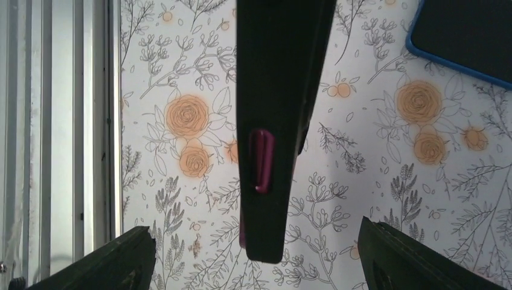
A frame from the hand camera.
Operator: To get the blue-edged phone out of the picture by the longest sideways route, do I slide it left or right?
A: left
B: right
Robot: A
Operator: Looking from the bottom of the picture upward, is the magenta side button @ column 262, row 139 seen earlier than the blue-edged phone?
A: yes
B: no
Robot: A
Operator: Advising a photographer using on-camera flash on two matching objects: which risks being underexposed, the magenta side button @ column 262, row 139 or the blue-edged phone?
A: the blue-edged phone
B: the magenta side button
Robot: A
Operator: If grasping right here misses the blue-edged phone, was the gripper too far to the left or right in the camera view?
A: left
B: right
Robot: A
Operator: Making a collage where they overlap and the real depth order is kept, which of the magenta side button @ column 262, row 139 or the blue-edged phone goes in front?
A: the magenta side button
B: the blue-edged phone
Robot: A
